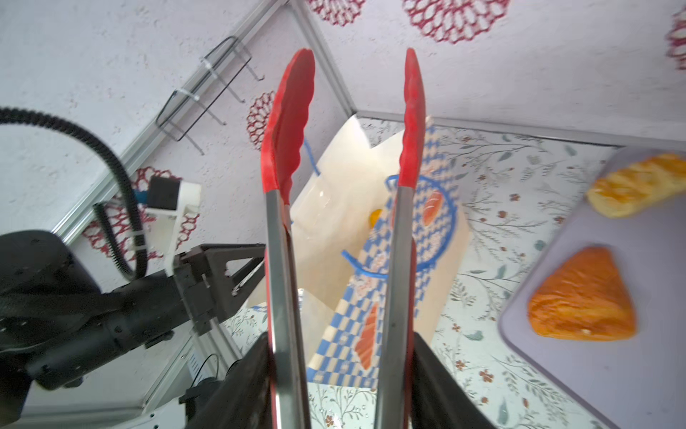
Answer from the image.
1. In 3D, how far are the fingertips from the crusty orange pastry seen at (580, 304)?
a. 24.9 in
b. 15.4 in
b.
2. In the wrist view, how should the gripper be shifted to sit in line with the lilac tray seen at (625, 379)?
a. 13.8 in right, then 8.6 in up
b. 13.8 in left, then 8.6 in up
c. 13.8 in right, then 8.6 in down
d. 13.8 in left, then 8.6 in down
c.
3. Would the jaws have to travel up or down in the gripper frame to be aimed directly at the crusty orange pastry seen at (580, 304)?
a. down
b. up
a.
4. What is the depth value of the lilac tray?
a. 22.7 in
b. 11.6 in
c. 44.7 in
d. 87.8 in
b.
